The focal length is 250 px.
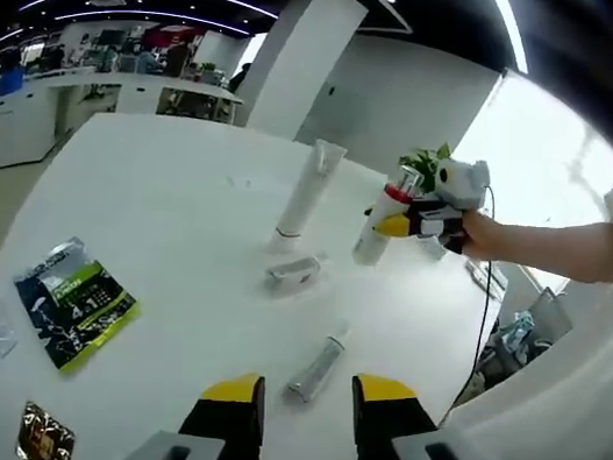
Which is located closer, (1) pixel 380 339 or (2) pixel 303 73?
(1) pixel 380 339

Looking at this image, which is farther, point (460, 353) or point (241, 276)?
point (460, 353)

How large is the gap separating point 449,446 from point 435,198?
0.36 m

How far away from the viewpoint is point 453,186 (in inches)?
11.78

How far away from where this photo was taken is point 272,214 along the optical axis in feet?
1.58

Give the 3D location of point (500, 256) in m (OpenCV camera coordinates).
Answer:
(0.298, 0.028, 0.289)

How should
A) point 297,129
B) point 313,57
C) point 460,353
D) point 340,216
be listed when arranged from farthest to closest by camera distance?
1. point 297,129
2. point 313,57
3. point 340,216
4. point 460,353

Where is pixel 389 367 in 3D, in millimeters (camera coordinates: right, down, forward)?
(114, 183, 283)

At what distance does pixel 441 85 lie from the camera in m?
2.17

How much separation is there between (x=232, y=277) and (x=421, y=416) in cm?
27.8

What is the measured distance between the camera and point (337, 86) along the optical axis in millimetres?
3200

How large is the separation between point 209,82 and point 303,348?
373.8 cm

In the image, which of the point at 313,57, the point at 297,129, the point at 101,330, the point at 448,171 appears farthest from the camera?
the point at 297,129

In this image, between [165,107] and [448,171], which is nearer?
[448,171]

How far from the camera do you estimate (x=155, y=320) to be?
202mm

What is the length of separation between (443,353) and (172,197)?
0.56 metres

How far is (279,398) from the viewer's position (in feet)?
0.64

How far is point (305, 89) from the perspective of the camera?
258.7 cm

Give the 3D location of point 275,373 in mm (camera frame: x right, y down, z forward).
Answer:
(-32, 144, 217)

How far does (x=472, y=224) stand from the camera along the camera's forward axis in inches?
11.52

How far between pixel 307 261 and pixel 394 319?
0.18m

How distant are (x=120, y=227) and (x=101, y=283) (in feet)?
0.35

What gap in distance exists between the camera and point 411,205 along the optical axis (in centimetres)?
32.6
